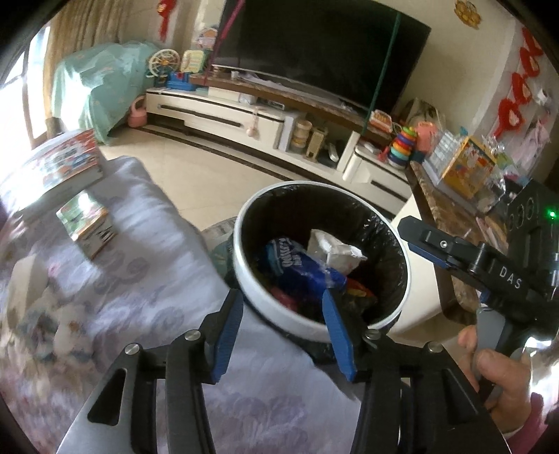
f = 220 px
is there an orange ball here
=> no
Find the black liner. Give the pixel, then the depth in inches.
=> <256, 227>, 8.9 inches
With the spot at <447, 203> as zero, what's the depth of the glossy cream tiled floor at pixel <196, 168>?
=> The glossy cream tiled floor at pixel <196, 168> is 18.3 inches farther back.
